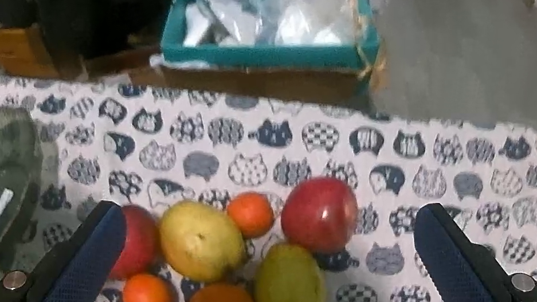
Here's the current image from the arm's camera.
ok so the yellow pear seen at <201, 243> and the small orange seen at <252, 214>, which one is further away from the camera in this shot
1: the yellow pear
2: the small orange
2
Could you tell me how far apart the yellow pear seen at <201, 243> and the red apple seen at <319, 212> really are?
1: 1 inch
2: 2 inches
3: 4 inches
3
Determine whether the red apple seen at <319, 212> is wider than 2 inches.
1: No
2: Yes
2
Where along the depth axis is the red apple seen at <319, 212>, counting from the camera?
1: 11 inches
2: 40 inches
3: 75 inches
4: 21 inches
1
